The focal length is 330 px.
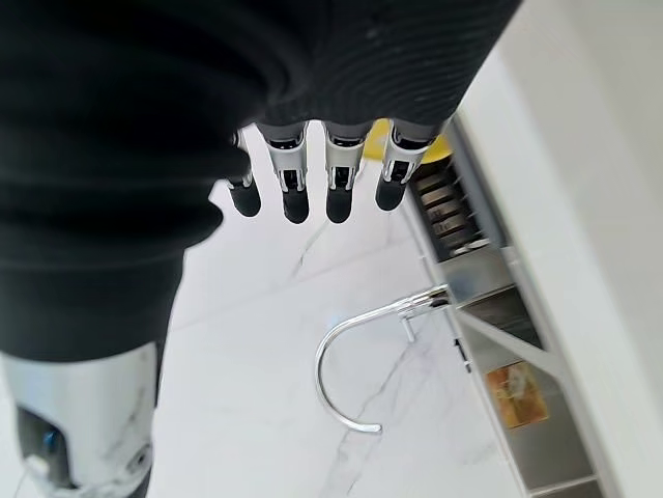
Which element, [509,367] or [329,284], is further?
[329,284]

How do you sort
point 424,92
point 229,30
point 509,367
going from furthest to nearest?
point 509,367, point 424,92, point 229,30

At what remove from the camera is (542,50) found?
0.21 meters

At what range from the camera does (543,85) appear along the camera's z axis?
207 mm

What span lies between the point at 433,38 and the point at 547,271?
0.794ft

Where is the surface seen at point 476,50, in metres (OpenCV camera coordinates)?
(0.033, -0.044, 0.068)

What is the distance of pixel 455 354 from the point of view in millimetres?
739

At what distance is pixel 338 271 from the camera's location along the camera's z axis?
2.619 feet

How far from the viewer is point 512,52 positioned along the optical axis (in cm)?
21.1

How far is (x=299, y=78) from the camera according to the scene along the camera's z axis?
6.6 cm

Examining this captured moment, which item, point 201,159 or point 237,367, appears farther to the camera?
point 237,367

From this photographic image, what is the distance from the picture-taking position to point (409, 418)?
2.462 feet

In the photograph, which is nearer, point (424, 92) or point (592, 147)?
point (424, 92)

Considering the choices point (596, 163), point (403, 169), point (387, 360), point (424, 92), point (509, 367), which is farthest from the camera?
point (387, 360)

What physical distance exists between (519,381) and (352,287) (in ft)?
1.24

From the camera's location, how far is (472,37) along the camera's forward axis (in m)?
0.06

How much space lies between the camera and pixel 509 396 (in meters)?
0.63

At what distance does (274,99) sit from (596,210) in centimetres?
22.6

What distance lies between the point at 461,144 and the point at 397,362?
1.884ft

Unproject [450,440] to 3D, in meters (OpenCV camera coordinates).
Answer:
(0.299, 0.390, 0.733)

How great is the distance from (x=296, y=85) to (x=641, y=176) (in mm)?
243

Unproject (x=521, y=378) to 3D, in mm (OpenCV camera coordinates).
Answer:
(390, 214, 623)

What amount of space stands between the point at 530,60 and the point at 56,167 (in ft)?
0.87
